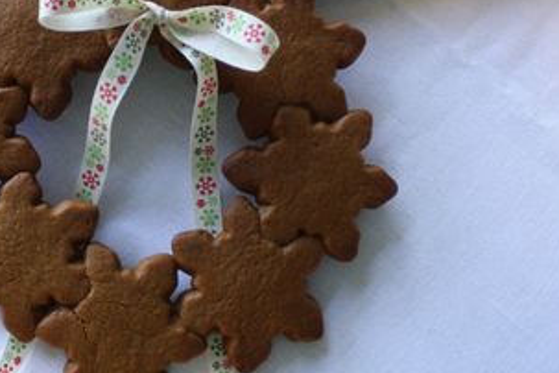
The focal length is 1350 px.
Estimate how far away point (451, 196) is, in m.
0.608
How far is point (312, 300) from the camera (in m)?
0.590
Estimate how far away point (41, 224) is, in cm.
58.4
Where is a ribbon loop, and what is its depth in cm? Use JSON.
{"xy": [172, 24], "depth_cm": 58.3}
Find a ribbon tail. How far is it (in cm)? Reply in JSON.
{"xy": [109, 106], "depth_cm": 59.4}
